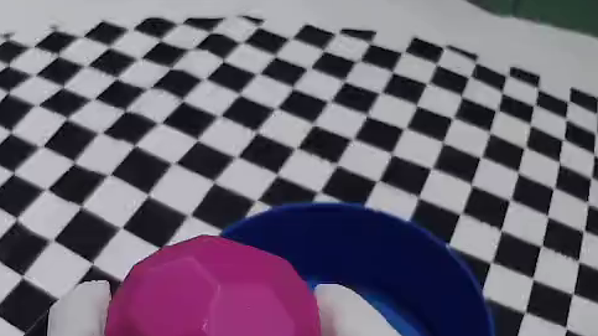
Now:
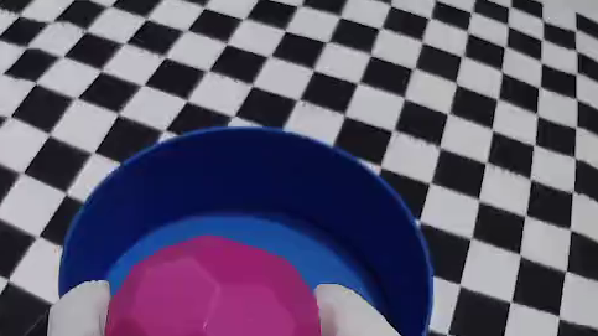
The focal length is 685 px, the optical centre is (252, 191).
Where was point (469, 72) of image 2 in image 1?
[530, 162]
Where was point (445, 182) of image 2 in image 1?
[504, 262]
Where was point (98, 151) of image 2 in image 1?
[194, 215]
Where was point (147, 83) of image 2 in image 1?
[241, 156]
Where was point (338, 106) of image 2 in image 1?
[413, 188]
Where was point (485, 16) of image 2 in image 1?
[546, 110]
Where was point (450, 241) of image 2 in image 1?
[506, 314]
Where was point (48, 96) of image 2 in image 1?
[147, 159]
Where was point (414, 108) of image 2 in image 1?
[480, 194]
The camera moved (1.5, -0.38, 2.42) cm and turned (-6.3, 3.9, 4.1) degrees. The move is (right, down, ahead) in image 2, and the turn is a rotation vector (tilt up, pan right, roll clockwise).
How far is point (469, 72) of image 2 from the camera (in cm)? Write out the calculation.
Match in image 1: (530, 162)
Lens distortion: too large to triangulate
Estimated depth ≈ 29.1 cm
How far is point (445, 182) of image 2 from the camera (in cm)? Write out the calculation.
Match in image 1: (504, 262)
Lens distortion: too large to triangulate
Estimated depth ≈ 25.0 cm
